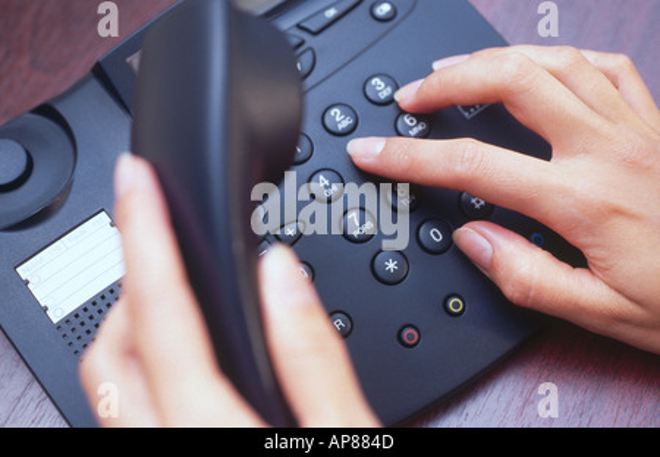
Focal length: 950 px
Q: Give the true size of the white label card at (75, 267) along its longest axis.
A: 0.050 m
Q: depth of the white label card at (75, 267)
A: 0.446 m
